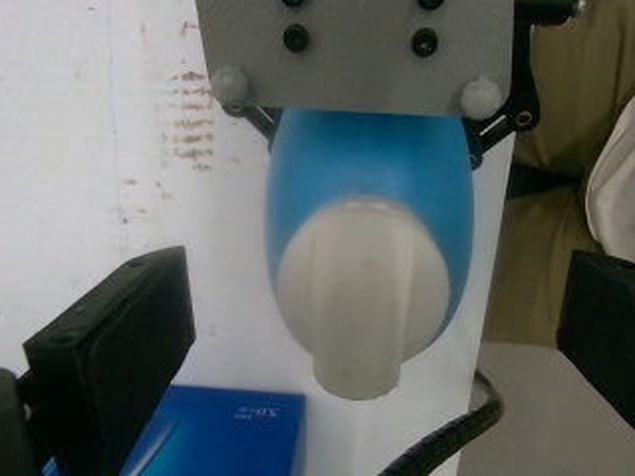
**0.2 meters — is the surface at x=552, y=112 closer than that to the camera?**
No

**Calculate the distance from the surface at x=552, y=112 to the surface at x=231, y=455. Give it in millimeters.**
409 millimeters

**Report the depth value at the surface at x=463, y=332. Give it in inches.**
13.7 inches

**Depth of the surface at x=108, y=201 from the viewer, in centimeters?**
34.7 centimeters

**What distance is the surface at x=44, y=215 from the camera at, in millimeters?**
354 millimeters

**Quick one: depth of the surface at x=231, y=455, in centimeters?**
30.6 centimeters

